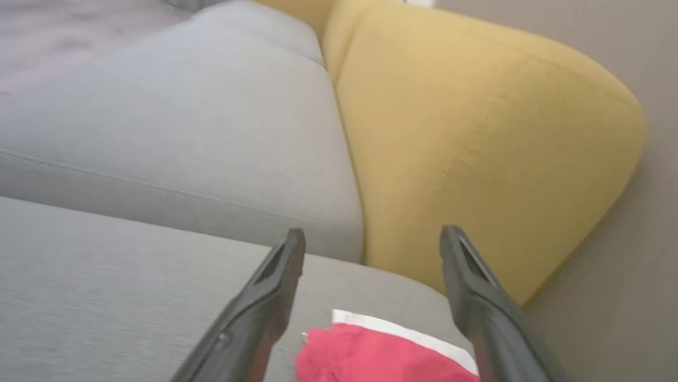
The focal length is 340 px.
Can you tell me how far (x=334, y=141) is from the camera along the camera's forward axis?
30.05 inches

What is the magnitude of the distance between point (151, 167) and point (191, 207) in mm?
74

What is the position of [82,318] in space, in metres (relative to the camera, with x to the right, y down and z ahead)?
(-0.173, 0.086, 0.236)

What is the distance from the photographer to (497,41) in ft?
1.513

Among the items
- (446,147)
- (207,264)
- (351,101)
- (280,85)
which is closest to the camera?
(207,264)

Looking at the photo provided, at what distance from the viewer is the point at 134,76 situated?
2.134 feet

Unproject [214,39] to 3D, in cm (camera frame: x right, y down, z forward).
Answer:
(-36.7, -44.9, 106.5)

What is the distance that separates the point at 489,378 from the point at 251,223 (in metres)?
0.449

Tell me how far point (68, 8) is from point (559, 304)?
8.965 ft

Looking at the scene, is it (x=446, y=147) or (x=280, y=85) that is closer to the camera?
(x=446, y=147)

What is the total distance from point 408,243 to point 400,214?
46mm

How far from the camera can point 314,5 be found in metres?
2.449

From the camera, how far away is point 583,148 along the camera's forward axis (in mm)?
422

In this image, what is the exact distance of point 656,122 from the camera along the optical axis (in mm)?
472

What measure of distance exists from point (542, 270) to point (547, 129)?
25.5cm

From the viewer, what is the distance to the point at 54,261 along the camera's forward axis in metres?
0.269

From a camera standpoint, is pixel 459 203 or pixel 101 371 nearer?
pixel 101 371

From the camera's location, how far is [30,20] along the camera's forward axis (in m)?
1.713

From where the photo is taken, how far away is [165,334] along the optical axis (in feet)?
0.807

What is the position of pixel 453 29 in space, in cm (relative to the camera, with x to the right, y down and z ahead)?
(20.0, -28.2, 59.5)

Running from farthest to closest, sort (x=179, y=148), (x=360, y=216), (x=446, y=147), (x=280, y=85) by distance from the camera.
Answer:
(x=280, y=85) > (x=360, y=216) > (x=179, y=148) > (x=446, y=147)

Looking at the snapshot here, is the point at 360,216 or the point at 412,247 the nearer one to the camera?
the point at 412,247

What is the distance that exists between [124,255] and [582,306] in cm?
62.1
